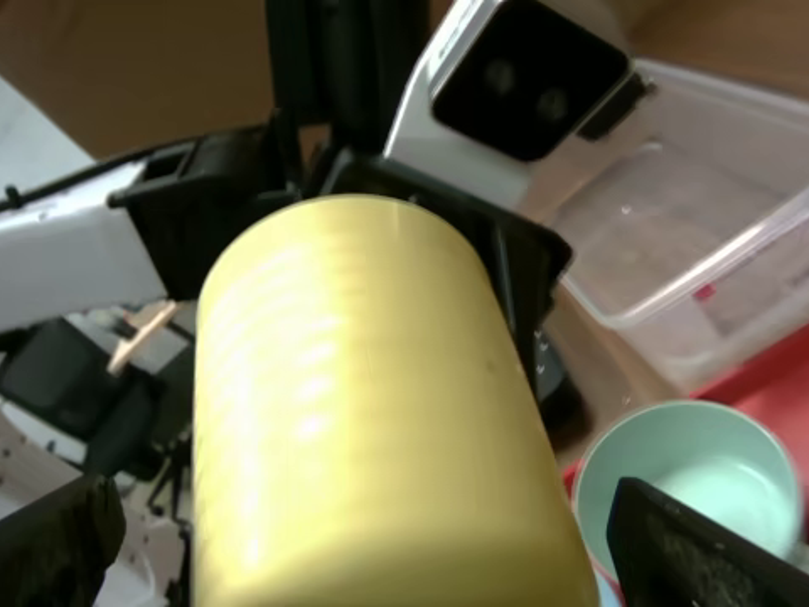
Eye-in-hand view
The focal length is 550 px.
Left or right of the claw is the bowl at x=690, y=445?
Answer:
Right.
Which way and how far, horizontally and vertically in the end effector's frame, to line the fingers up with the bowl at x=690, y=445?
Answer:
20.8cm right / 15.5cm down.
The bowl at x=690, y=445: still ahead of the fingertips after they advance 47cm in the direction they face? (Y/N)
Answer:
N.
